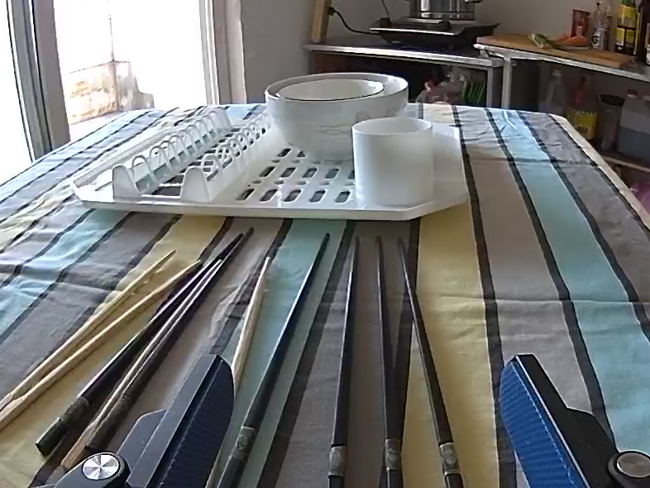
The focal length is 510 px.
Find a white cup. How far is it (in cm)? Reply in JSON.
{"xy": [391, 149], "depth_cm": 39.8}
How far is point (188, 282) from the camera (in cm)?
33.6
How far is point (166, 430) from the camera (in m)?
0.084
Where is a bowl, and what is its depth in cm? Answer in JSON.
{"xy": [317, 107], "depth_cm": 47.8}
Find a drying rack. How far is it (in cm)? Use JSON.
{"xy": [253, 160], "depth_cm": 54.2}
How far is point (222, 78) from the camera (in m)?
1.625
